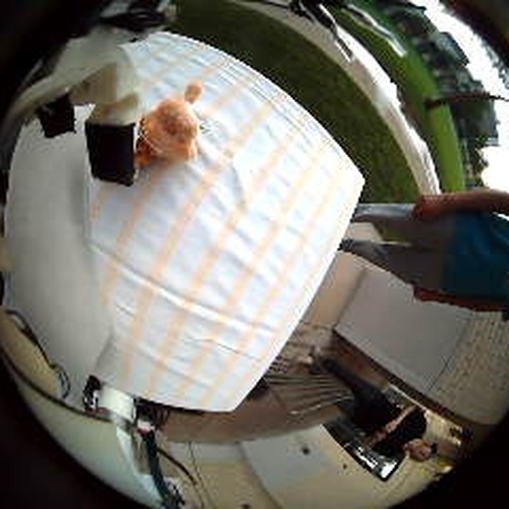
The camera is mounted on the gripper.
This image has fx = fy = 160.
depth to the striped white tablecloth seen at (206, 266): 22.7 centimetres
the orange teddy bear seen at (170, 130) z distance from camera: 13.8 centimetres
